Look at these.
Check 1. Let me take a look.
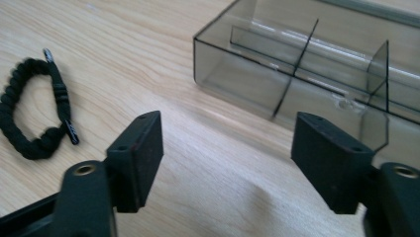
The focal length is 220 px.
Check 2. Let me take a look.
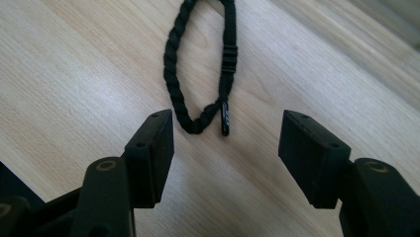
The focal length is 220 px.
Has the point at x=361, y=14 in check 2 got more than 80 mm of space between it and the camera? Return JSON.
{"answer": true}
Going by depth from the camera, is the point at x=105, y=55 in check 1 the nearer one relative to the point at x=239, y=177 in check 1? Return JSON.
{"answer": false}
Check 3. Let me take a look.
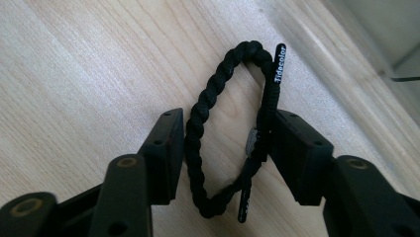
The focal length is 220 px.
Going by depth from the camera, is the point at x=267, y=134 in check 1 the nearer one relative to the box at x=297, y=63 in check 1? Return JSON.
{"answer": true}
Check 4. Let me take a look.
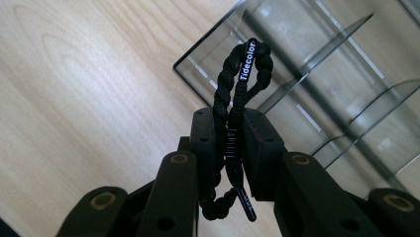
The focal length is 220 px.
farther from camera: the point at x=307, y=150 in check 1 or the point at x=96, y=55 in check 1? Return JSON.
{"answer": "point at x=96, y=55 in check 1"}
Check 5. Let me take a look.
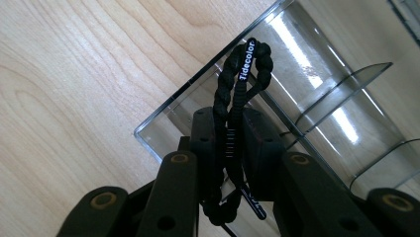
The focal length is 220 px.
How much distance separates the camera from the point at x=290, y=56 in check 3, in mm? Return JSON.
{"answer_mm": 107}
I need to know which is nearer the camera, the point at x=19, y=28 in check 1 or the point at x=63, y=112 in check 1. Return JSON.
{"answer": "point at x=63, y=112 in check 1"}
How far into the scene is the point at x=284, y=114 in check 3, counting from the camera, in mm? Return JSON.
{"answer_mm": 87}
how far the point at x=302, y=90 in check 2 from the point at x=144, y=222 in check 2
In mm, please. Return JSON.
{"answer_mm": 120}
